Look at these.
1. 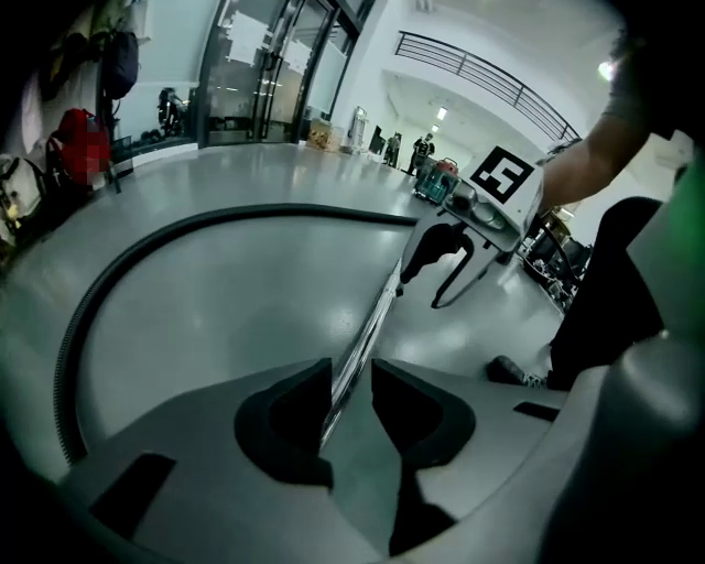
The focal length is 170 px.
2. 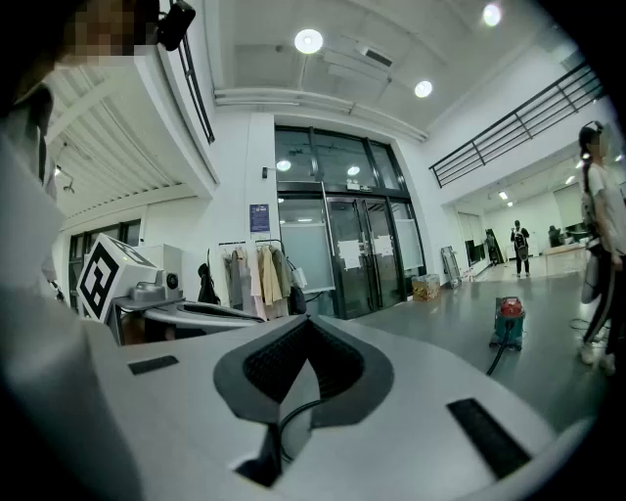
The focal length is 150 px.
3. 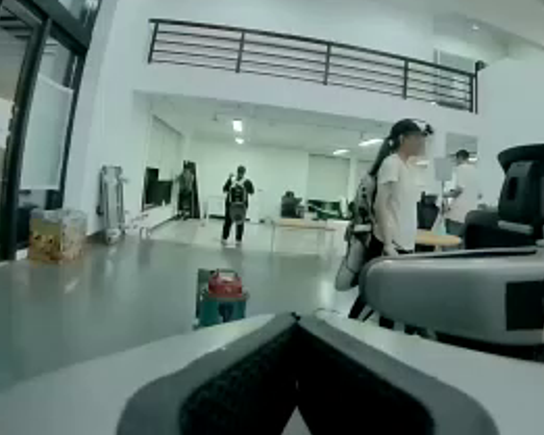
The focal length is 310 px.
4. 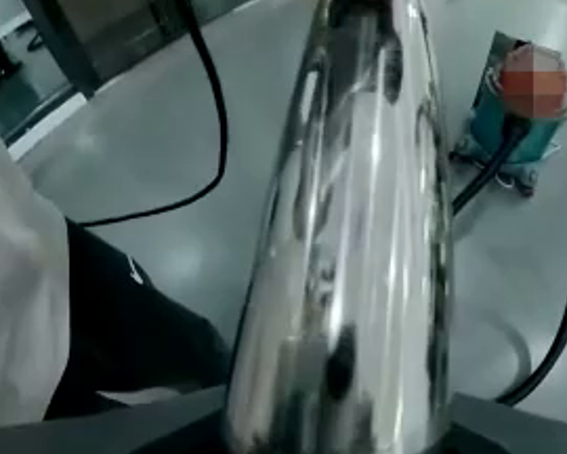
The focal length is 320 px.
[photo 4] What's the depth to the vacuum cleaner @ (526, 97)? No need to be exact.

~31 inches

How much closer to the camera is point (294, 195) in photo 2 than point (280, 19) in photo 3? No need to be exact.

79 inches

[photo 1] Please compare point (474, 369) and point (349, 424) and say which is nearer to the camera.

point (349, 424)

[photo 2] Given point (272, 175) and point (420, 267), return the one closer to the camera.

point (272, 175)

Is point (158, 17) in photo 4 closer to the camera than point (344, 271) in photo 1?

no

